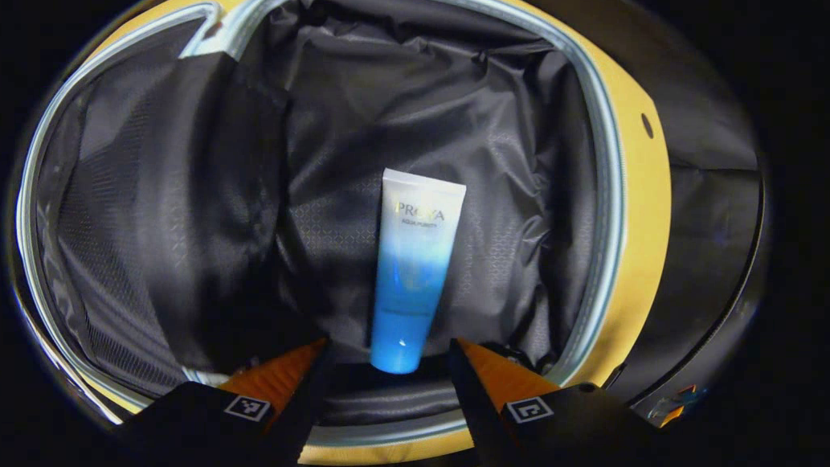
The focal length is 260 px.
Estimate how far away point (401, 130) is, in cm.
13.4
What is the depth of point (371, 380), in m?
0.143
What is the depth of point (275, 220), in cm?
12.2
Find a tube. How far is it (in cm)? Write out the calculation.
Location: (412, 284)
Opposite edges: (378, 268), (444, 282)
Size in pixels = √((444 − 378)² + (282 − 268)²) = 67 px
Real size ≈ 3.8 cm
Distance from the camera = focal length × real size ÷ size in pixels = 260 × 3.8 ÷ 67 = 14.7 cm
